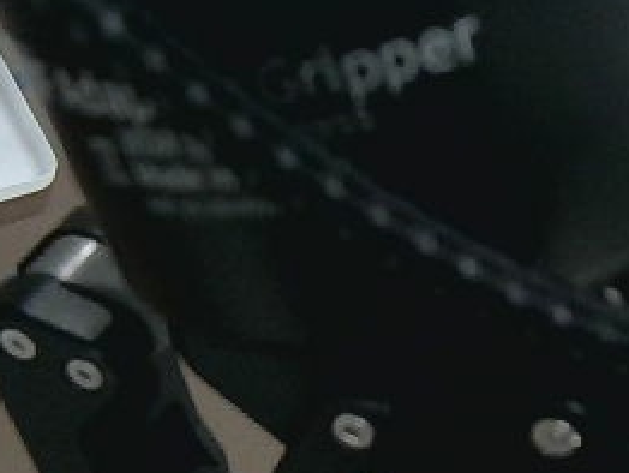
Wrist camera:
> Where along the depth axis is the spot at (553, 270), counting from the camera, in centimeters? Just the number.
11.1
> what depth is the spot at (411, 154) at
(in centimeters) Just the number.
10.6
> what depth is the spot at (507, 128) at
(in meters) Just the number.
0.105
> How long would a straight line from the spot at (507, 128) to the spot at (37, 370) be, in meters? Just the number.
0.081
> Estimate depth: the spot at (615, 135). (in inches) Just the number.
4.2
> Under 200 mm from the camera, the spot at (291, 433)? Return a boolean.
true
